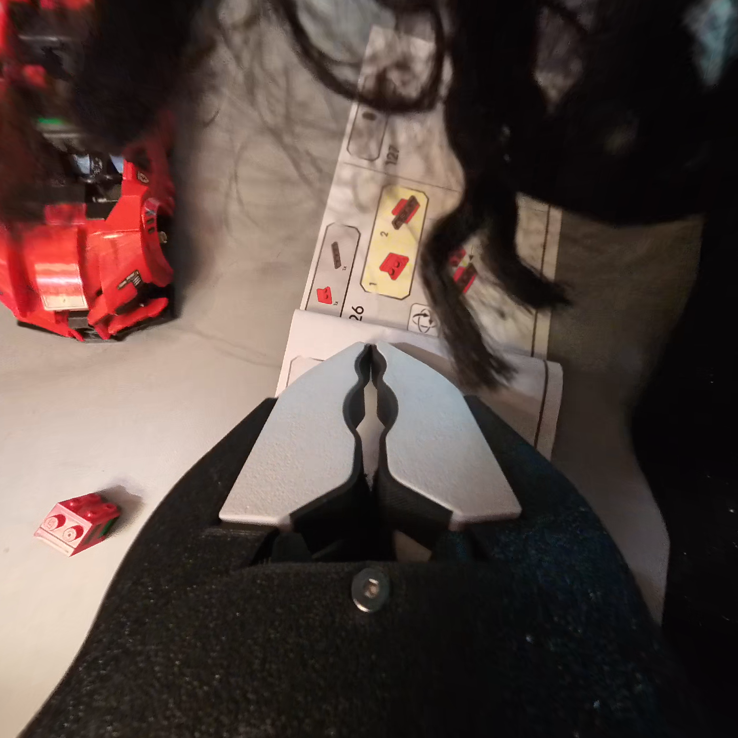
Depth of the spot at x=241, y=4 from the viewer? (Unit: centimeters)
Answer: 18.4 centimeters
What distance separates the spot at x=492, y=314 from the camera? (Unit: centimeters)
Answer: 16.2 centimeters
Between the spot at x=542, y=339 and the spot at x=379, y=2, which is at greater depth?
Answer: The spot at x=379, y=2
